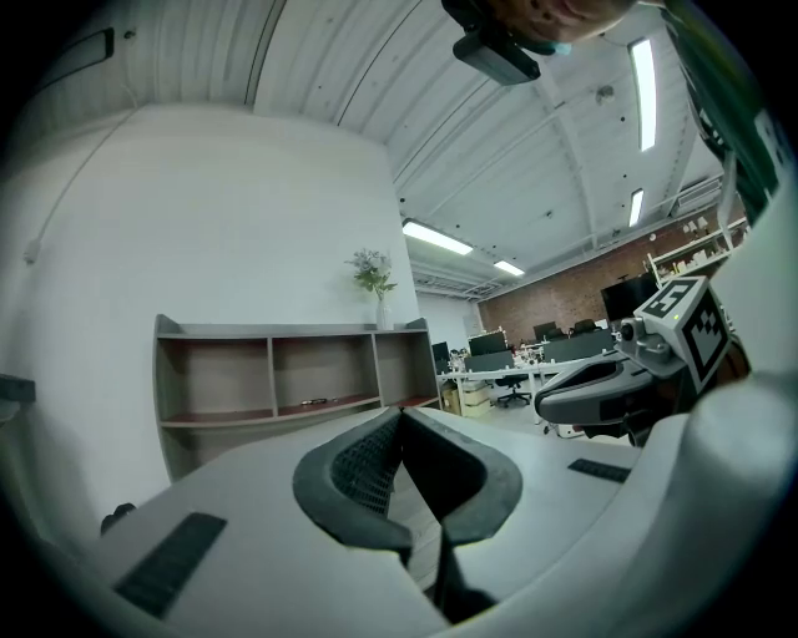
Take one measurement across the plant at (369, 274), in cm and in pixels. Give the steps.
True size ≈ 18.3 cm
Endpoints: (359, 285), (387, 257)
Size in pixels = √((387 - 359)² + (285 - 257)²) = 40 px
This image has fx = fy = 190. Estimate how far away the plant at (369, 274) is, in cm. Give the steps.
Distance from the camera = focal length · true size / size in pixels = 190 · 18.3 / 40 = 86.9 cm
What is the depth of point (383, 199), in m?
1.35
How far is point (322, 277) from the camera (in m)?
0.91
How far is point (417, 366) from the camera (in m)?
1.00
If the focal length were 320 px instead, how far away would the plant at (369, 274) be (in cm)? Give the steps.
Distance from the camera = focal length · true size / size in pixels = 320 · 18.3 / 40 = 146.4 cm
